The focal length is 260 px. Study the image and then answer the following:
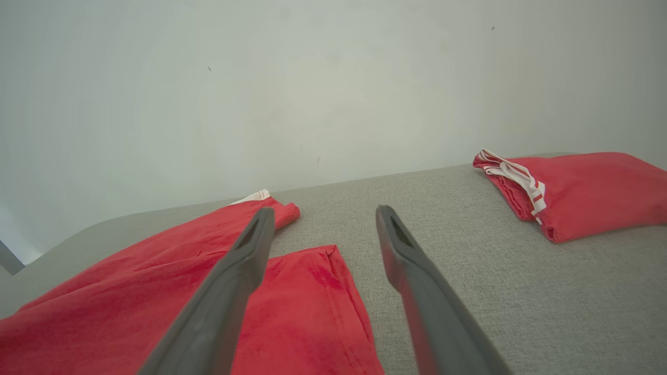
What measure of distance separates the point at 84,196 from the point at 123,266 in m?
0.69

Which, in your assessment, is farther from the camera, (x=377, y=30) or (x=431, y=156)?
(x=431, y=156)

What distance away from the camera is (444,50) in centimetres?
49.1

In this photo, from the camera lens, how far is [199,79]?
0.56 m

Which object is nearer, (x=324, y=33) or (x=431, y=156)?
(x=324, y=33)

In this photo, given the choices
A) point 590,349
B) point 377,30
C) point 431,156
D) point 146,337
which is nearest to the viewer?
point 590,349

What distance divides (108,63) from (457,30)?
0.77 meters

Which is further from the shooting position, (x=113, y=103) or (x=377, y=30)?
(x=113, y=103)

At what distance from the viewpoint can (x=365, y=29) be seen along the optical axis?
1.604ft

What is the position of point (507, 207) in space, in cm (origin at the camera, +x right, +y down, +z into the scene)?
(20.7, -0.1, 29.8)

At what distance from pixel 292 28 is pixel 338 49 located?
101mm

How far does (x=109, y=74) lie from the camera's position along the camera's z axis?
578 millimetres

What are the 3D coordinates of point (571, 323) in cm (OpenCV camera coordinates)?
(17.1, 8.3, 17.3)

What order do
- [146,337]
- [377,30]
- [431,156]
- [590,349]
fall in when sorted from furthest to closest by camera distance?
[431,156]
[377,30]
[146,337]
[590,349]

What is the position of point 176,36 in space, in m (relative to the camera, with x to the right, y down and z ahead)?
(-0.333, -0.365, 0.528)

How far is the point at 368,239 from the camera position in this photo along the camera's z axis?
29.0 centimetres

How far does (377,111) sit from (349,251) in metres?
0.39

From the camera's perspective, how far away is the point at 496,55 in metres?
0.48

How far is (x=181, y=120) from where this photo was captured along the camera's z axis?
0.61m

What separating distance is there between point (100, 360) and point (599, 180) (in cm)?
53.5

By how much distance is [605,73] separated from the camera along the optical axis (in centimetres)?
47.2

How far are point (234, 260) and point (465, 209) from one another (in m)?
0.30

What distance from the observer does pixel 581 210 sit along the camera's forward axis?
0.787ft
